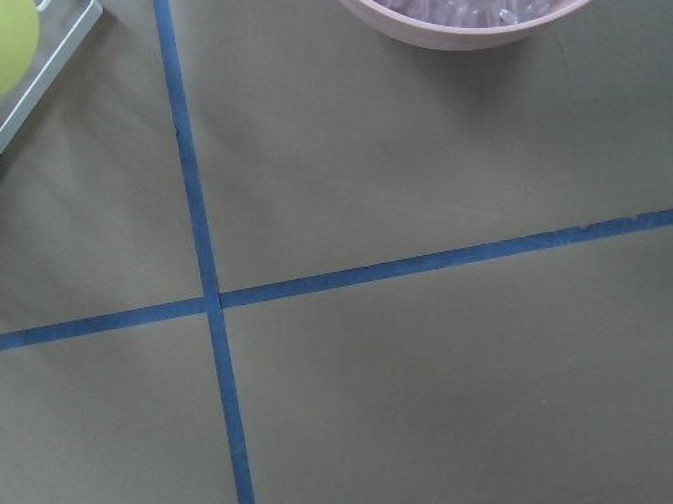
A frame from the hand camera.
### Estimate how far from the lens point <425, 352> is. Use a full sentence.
The camera's distance to point <425, 352> comes out to 38.0 centimeters.

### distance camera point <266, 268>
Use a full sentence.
From where the picture was taken, point <266, 268> is about 38.3 centimeters away.

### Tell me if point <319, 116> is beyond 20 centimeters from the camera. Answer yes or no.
yes

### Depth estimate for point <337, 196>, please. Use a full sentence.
From where the picture was taken, point <337, 196> is about 38.5 centimeters away.

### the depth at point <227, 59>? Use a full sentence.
The z-distance from the camera to point <227, 59> is 39.0 centimeters.

